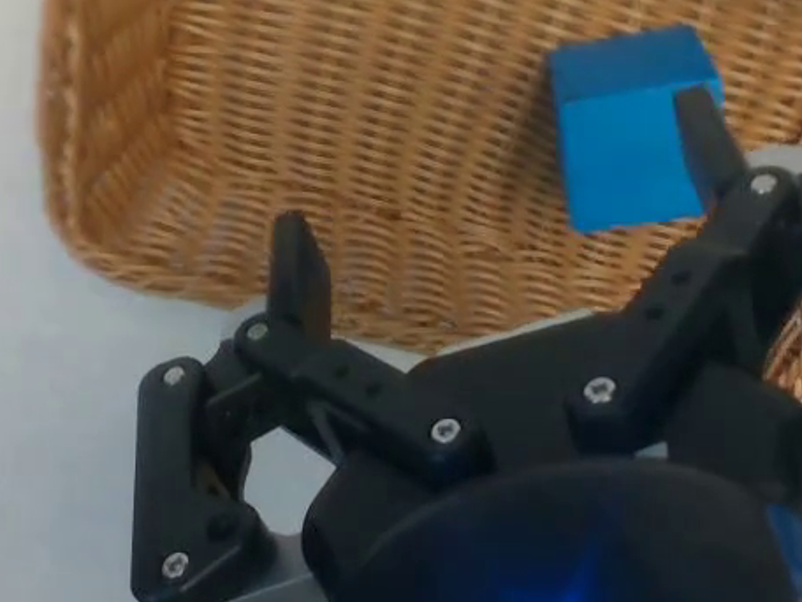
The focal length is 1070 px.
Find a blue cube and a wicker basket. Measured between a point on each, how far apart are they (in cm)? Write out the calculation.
Blue cube: pixel (632, 148), depth ~ 35.1 cm
Wicker basket: pixel (306, 76), depth ~ 40.0 cm
Difference across the image ~ 11.5 cm
Depth difference = 40.0 - 35.1 = 4.9 cm
Straight-line distance = sqrt(difference across the image**2 + depth difference**2) = sqrt(11.5**2 + 4.9**2) = 12.5 cm
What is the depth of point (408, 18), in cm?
38.6
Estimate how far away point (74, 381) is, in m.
0.51
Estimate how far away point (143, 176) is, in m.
0.41
